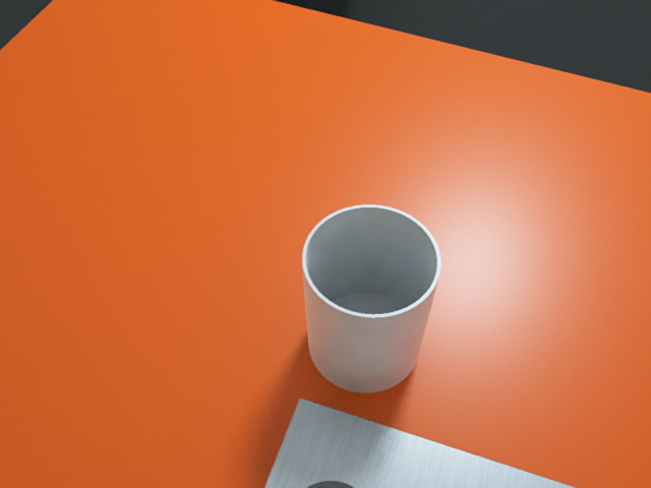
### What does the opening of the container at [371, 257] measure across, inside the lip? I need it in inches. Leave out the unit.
2

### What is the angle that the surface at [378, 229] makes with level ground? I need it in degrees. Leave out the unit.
89

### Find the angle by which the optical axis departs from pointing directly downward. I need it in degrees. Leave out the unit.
37

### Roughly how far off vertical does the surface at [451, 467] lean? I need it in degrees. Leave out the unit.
90

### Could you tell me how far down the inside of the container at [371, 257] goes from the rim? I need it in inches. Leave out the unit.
2

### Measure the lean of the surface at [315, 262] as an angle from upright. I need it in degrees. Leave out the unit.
1

